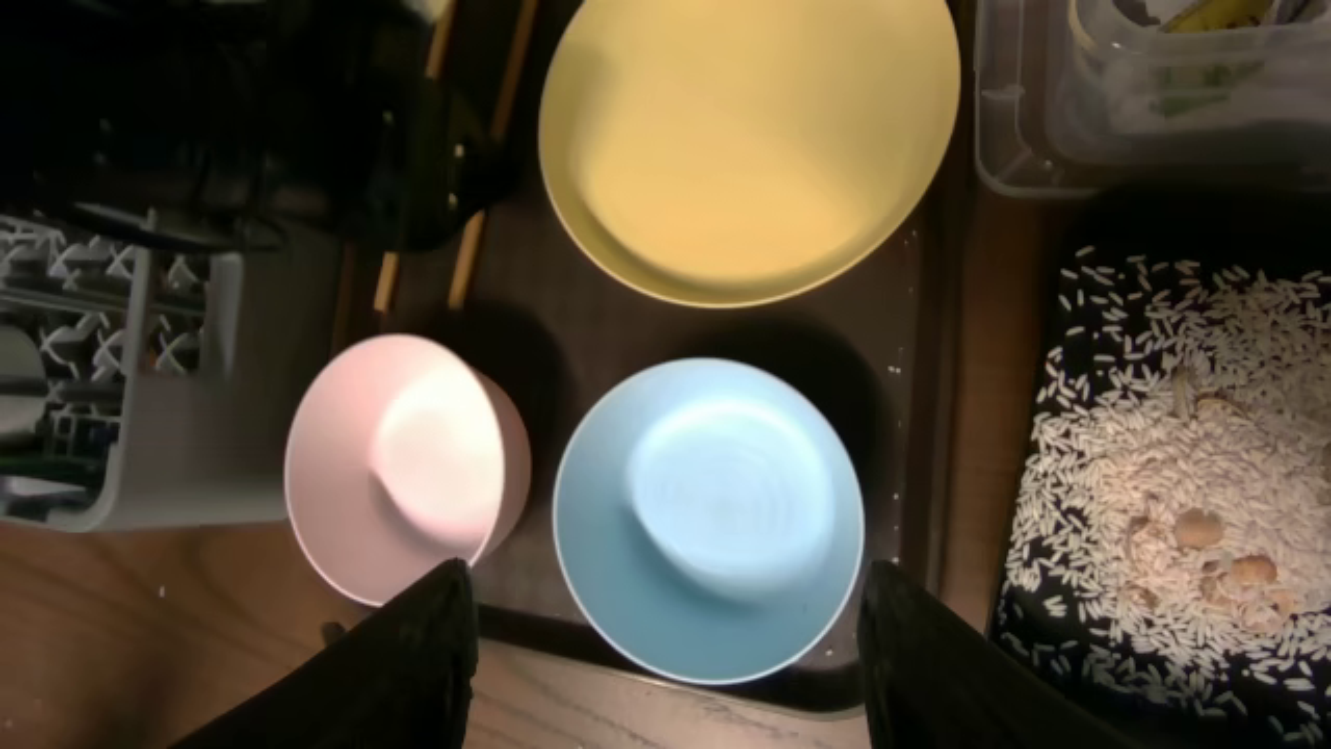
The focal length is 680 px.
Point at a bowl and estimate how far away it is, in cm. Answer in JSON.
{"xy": [710, 510], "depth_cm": 29.6}
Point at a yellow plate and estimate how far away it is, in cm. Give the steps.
Pixel: (745, 115)
Endpoints: (541, 153), (943, 153)
Apparent size = 943 - 541 = 402 px
Actual size ≈ 17.9 cm
Depth = focal length × actual size / apparent size = 680 × 17.9 / 402 = 30.3 cm
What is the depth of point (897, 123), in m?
0.287
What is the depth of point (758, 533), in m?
0.288
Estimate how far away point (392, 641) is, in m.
0.078
